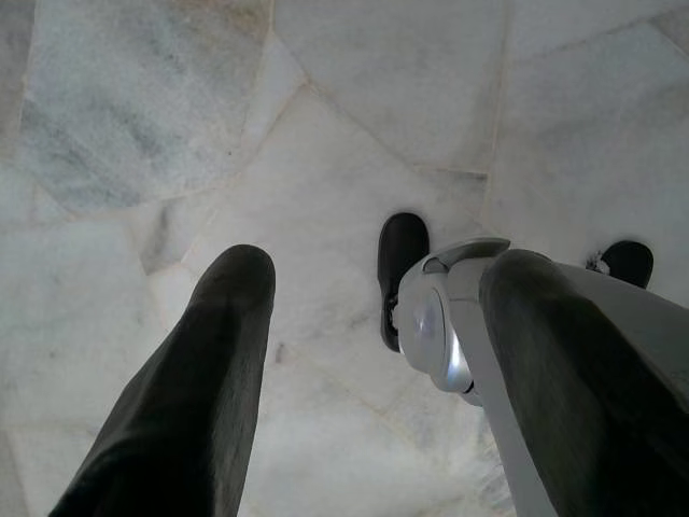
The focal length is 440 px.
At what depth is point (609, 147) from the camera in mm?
593

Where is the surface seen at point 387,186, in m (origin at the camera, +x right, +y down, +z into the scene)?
(0.054, -0.101, 0.611)

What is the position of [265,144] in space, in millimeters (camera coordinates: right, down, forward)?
(-113, -158, 607)

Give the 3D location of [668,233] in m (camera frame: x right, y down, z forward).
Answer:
(0.441, -0.037, 0.605)

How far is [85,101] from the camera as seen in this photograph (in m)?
0.610

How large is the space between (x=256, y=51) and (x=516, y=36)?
344mm

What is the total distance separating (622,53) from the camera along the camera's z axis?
57.6 centimetres

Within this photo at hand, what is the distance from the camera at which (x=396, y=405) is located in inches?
25.69

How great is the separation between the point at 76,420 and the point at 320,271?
0.453 metres

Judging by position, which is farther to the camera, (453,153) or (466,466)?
(466,466)

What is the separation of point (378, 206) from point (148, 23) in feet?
1.299

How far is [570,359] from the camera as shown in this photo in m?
0.067

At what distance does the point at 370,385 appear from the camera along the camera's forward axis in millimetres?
650

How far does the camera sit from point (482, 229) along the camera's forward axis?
0.617 metres

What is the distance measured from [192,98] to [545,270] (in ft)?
2.007

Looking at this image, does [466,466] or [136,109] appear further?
[466,466]

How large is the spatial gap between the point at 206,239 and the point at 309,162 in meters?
0.185

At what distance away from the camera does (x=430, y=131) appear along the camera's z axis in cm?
59.9

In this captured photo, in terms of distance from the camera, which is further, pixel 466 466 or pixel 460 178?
pixel 466 466

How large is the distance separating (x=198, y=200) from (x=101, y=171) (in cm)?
14.4

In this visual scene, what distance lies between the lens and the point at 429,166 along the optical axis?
606 millimetres
